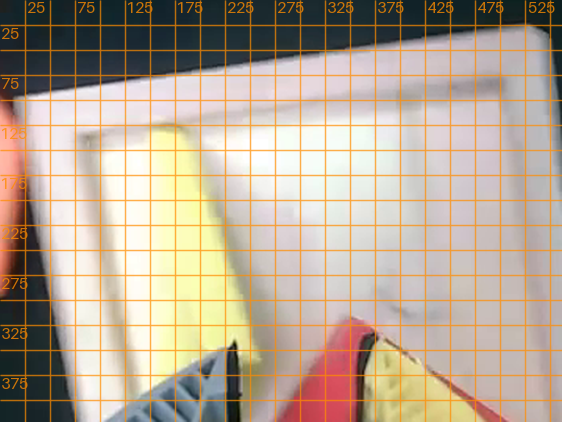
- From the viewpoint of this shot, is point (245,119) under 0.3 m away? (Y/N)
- Y
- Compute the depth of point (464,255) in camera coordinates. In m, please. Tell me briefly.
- Approximately 0.180 m.
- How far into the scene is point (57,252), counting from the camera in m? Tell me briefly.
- Depth: 0.163 m.
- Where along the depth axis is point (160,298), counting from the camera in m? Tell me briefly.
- Point (160,298) sits about 0.166 m away.
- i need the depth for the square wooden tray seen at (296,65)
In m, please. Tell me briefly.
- The depth is 0.175 m.
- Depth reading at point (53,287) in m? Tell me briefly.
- 0.165 m or so.
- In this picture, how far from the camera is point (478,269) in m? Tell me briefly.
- Approximately 0.180 m.
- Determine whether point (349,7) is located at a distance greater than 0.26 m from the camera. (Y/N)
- N
